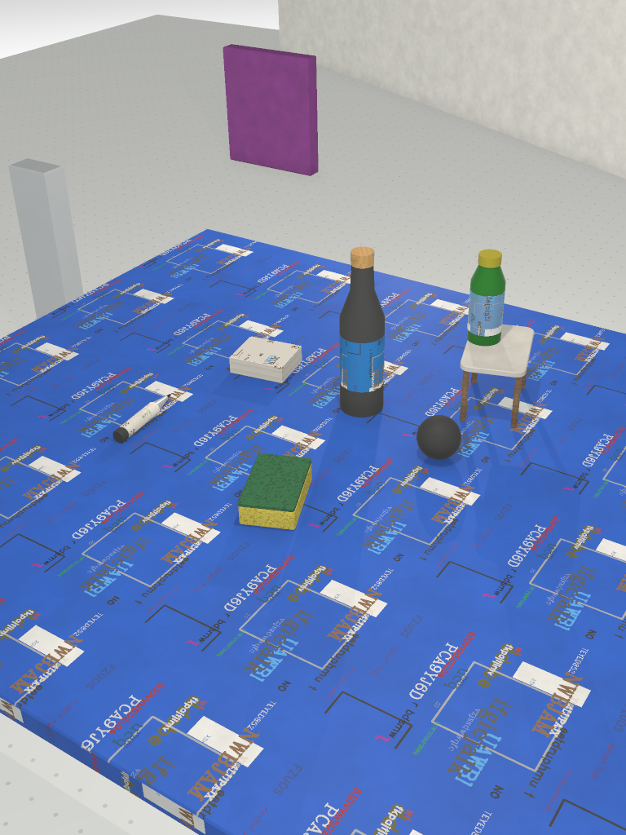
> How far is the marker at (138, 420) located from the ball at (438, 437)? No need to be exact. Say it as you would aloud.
forty centimetres
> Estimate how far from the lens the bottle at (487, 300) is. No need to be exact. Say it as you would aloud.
one hundred thirty-three centimetres
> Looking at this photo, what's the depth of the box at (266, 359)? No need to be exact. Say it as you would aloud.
one hundred forty-eight centimetres
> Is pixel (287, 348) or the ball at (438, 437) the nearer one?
the ball at (438, 437)
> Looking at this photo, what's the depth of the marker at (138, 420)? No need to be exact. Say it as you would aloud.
one hundred thirty-seven centimetres
